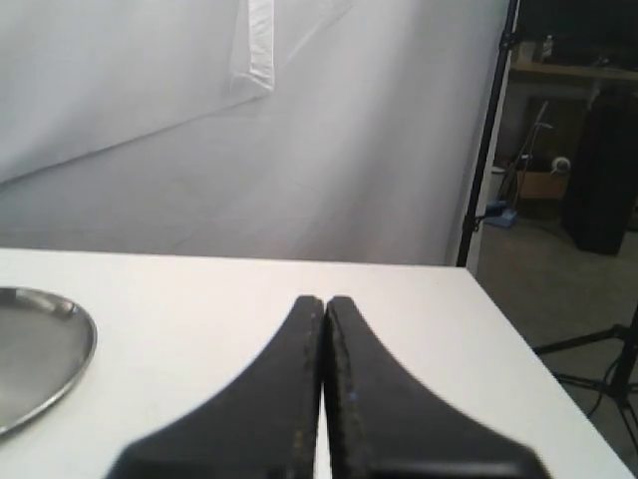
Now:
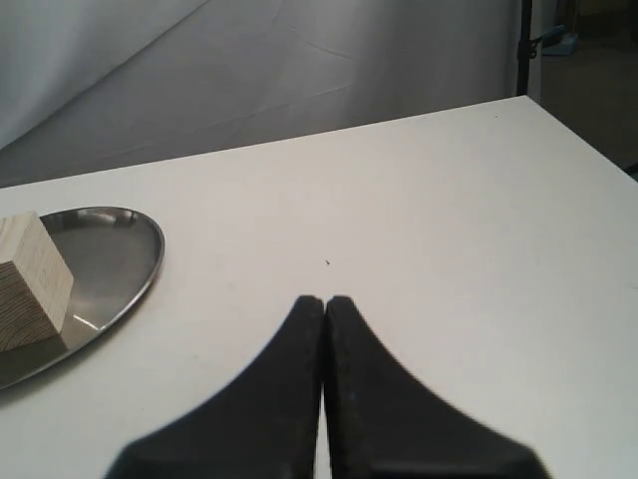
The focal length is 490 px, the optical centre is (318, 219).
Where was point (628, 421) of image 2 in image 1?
out of view
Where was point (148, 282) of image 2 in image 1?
[70, 385]
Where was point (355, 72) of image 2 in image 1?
[318, 206]
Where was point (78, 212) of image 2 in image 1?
[16, 291]
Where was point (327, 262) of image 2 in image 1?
hidden
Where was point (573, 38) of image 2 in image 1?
[512, 214]
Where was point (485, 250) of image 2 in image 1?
hidden
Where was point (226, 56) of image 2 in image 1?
[202, 166]
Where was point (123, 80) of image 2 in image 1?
[96, 164]
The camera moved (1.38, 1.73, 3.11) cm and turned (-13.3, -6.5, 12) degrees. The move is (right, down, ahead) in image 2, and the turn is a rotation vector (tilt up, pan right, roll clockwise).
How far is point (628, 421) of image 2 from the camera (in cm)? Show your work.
Same point in image 1: out of view, so can't triangulate
Depth ≈ 27.5 cm
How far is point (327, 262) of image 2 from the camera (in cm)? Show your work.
Same point in image 1: hidden, so can't triangulate
Depth ≈ 44.0 cm
